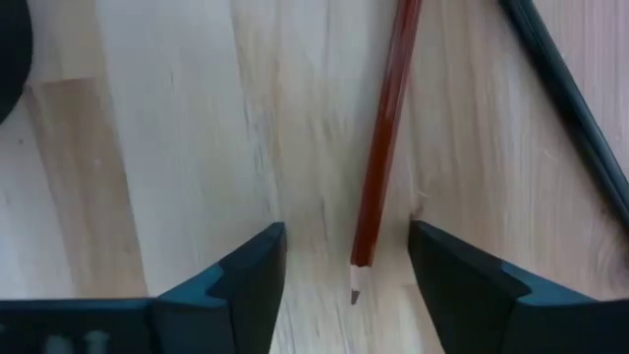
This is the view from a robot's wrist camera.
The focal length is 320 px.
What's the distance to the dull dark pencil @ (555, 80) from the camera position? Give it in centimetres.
10.3
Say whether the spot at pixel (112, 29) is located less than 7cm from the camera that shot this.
no
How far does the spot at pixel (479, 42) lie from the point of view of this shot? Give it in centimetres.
10.6
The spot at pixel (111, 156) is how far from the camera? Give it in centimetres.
11.2
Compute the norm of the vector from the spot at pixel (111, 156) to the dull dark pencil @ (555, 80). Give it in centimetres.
15.3
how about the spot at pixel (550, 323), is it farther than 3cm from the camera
yes
